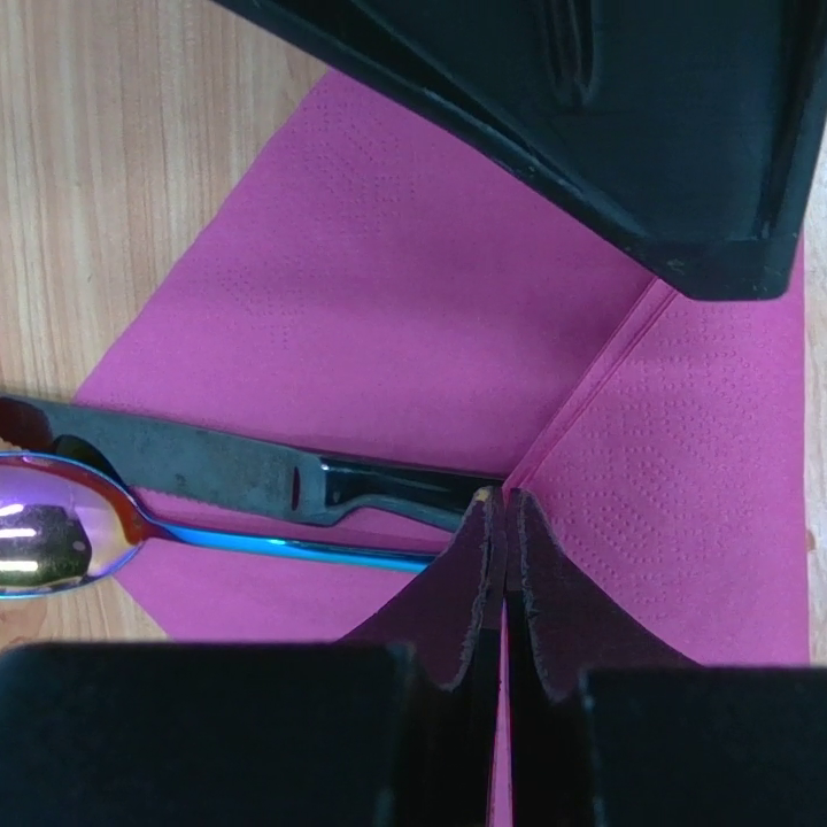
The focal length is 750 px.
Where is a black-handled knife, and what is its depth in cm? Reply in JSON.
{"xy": [248, 474], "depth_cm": 18.6}
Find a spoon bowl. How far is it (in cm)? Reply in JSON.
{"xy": [23, 524], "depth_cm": 17.6}
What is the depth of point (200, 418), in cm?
19.0
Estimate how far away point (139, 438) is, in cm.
19.2
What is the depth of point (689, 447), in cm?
16.0
